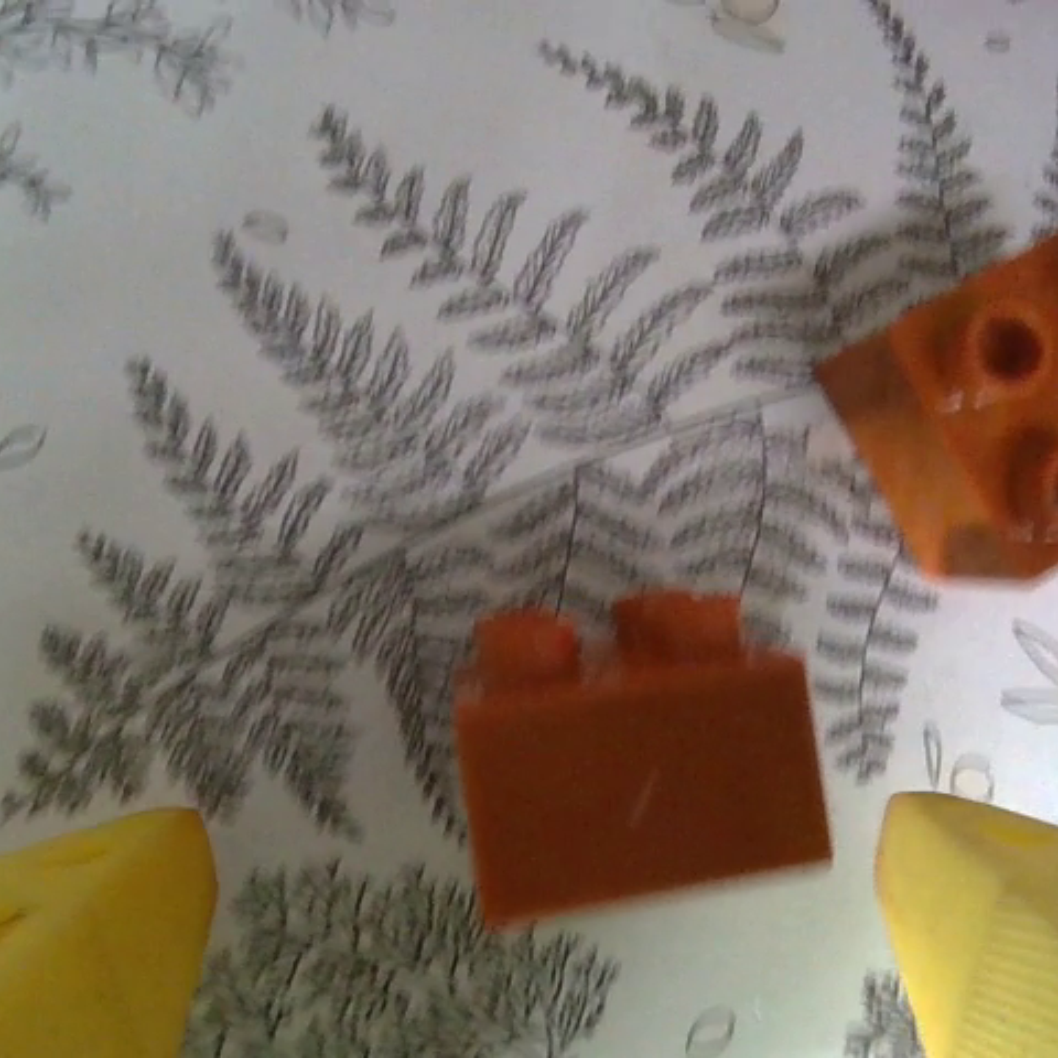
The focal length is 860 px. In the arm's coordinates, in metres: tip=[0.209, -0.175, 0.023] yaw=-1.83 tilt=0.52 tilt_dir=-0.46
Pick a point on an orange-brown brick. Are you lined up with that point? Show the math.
Orange-brown brick: pixel (642, 761)
Where the gripper would land: (544, 844)
Offset right in the picture ~ 0.007 m
Offset up in the picture ~ 0.013 m
Picture right, in the arm's axes = (cos(yaw), sin(yaw)) = (cos(-1.83), sin(-1.83)) = (-0.256, -0.967)
Picture up, in the arm's axes = (-sin(yaw), cos(yaw)) = (0.967, -0.256)
Move = offset right * picture right + offset up * picture up = 0.007 * (-0.256, -0.967) + 0.013 * (0.967, -0.256) = (0.011, -0.010) m
Goal = tip + move = (0.209, -0.175) + (0.011, -0.010) = (0.220, -0.185) m
Length of the move = sqrt(0.011**2 + (-0.010)**2) = 0.015 m
Lined up (within 0.02 m)? 0.015 < 0.02, so yes
